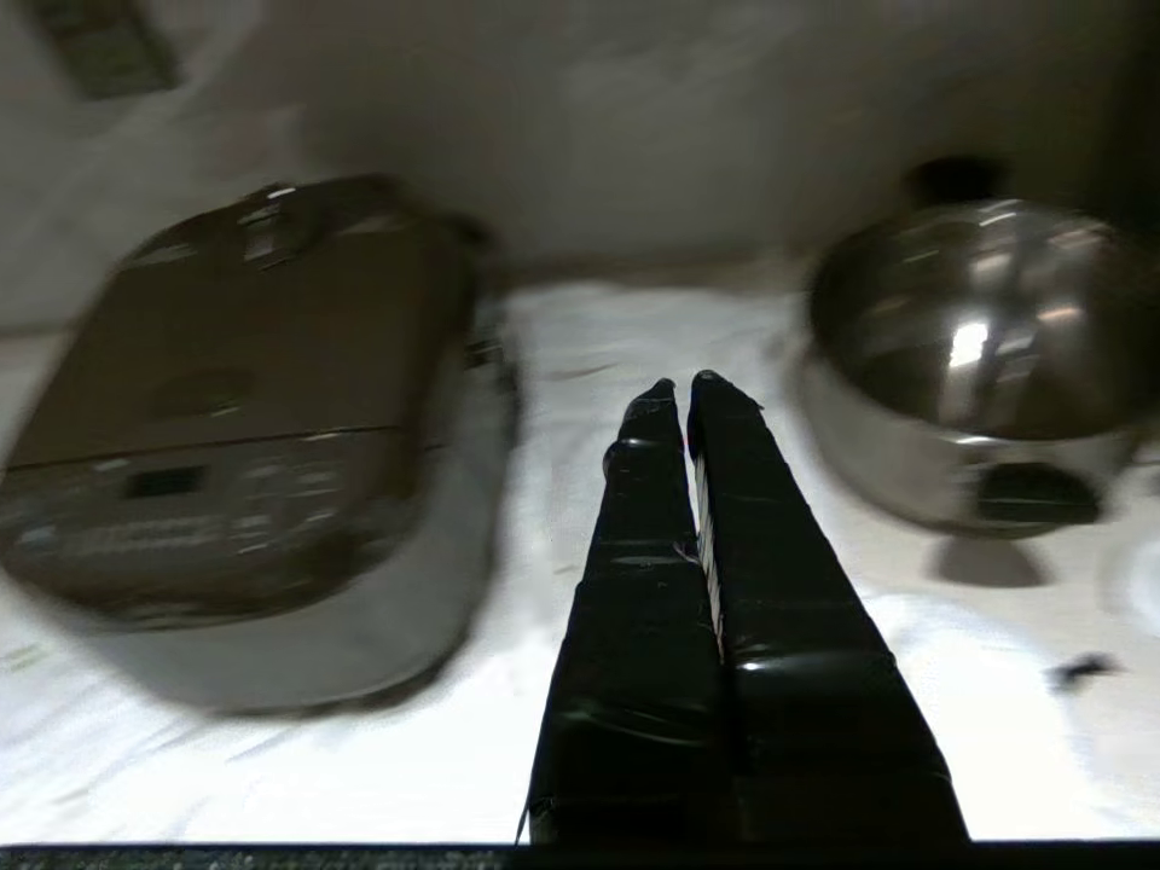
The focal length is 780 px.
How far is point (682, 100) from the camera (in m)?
0.643
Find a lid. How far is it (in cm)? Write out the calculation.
Pixel: (272, 324)
Opposite edges: (79, 332), (470, 293)
Apparent span = sqrt((470 - 79)^2 + (332 - 293)^2) = 393 px
True span: about 24.4 cm
Distance = focal length * true span / apparent span = 780 * 24.4 / 393 = 48.4 cm
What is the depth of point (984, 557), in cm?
53.7
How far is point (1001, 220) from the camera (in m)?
0.597
